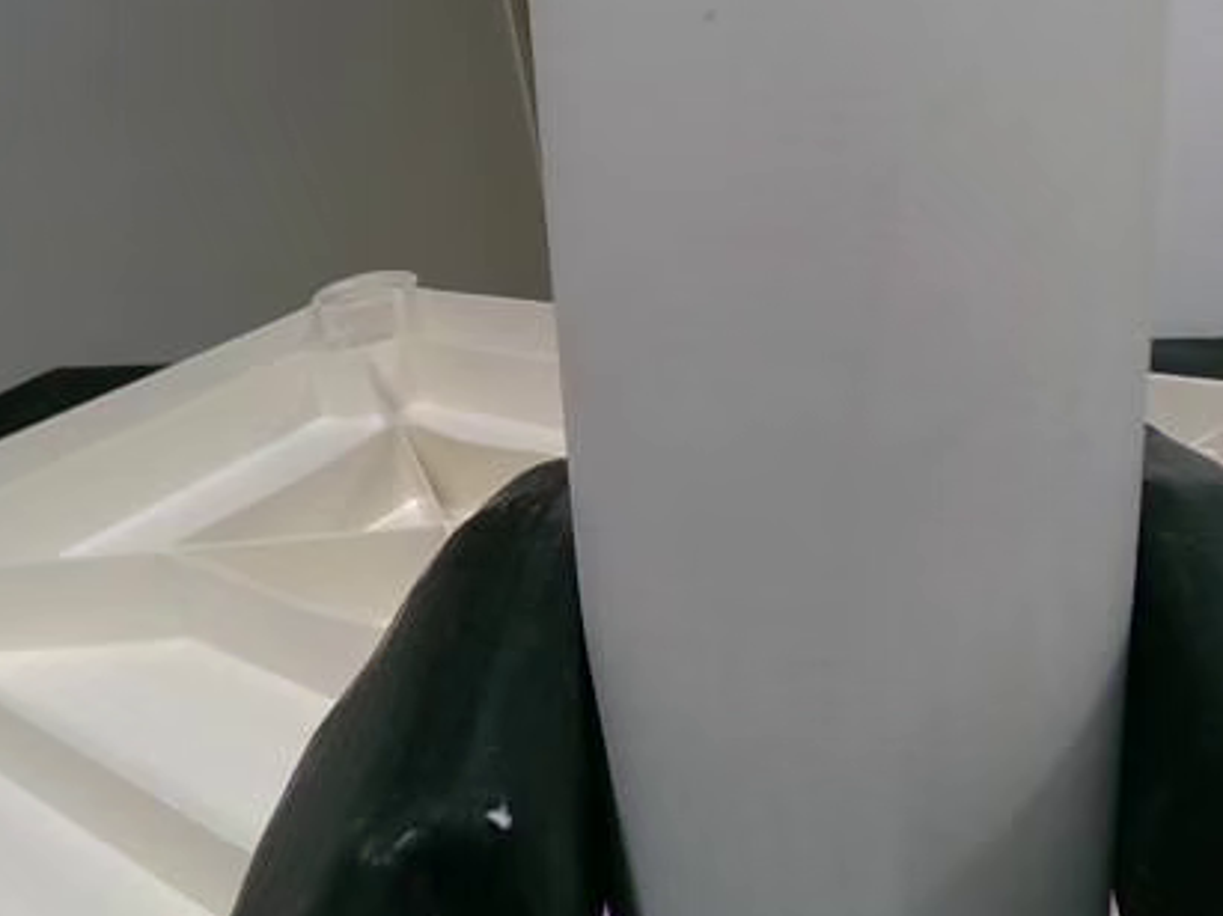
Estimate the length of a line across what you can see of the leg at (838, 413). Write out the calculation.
Physical span: about 3.1 cm
Edges: (569, 413), (1144, 413)
Apparent span = 1144 - 569 = 575 px
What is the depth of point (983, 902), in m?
0.065
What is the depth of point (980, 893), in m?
0.065
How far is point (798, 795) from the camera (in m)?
0.063
